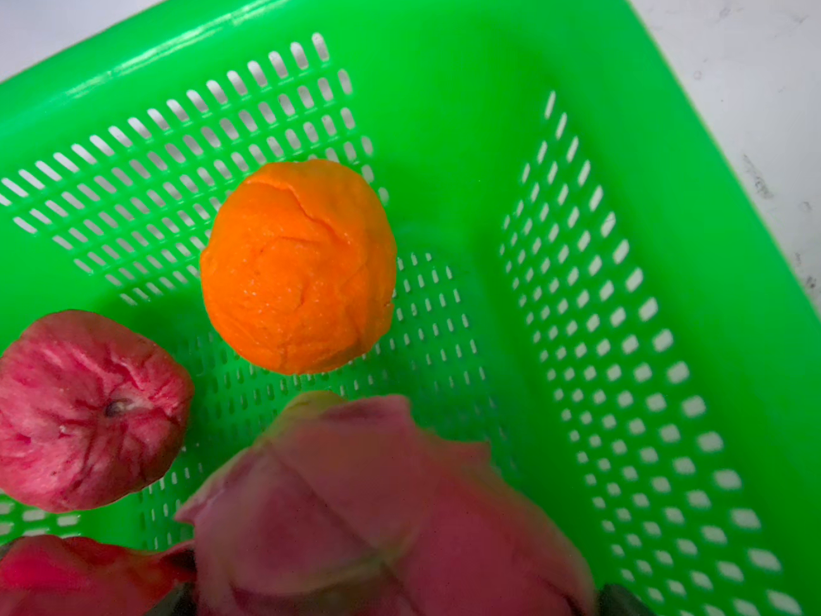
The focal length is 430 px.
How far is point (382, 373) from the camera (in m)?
0.187
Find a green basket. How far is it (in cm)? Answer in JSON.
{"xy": [778, 320], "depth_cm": 7.8}
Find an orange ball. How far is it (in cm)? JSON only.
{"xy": [298, 264], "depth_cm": 13.0}
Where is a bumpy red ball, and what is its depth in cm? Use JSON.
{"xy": [83, 409], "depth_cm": 14.8}
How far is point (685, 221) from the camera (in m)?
0.088
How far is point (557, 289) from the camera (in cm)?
13.8
